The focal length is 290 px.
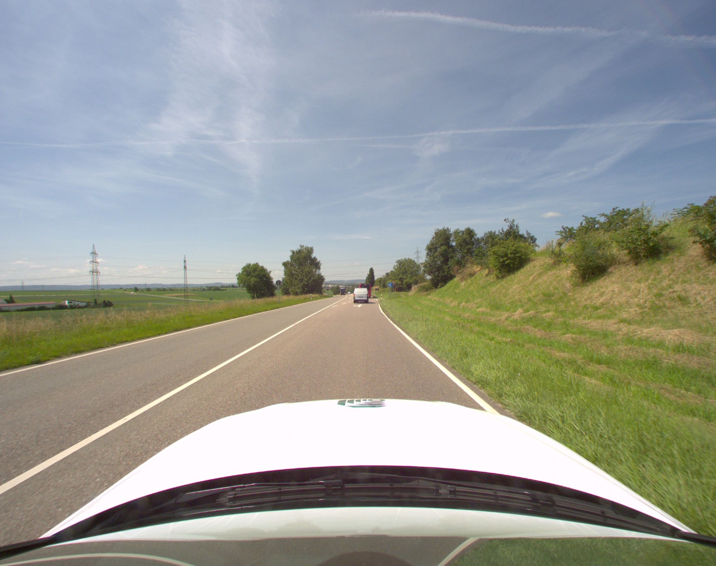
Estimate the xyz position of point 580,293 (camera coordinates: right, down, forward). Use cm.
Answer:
(774, 35, 1015)

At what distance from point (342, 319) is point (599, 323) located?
10.6 meters

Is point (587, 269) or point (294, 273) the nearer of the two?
point (587, 269)

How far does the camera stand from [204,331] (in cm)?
1110

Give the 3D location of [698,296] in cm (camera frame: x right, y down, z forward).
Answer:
(765, 30, 656)

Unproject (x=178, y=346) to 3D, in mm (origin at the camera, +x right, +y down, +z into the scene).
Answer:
(-5071, 1764, 8149)

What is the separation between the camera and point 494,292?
52.8ft

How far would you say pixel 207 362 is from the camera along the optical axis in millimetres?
6240

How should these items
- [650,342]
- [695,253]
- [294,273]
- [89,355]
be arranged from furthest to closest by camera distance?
[294,273], [695,253], [89,355], [650,342]

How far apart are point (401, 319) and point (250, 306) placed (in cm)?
1620

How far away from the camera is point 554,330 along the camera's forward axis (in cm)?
870

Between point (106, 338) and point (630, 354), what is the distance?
13.6 m

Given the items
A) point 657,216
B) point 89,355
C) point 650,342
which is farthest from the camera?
point 657,216

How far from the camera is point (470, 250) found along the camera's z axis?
49045mm

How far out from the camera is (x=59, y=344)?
7933 mm

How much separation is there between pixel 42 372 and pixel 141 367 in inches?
66.2

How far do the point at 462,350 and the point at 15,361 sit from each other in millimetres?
9461

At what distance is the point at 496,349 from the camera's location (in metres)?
6.62

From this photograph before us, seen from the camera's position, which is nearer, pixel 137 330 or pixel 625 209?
pixel 137 330

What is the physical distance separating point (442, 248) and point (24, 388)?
49633 millimetres

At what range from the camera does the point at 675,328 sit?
6055 mm

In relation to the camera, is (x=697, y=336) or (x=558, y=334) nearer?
(x=697, y=336)

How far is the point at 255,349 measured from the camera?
770cm
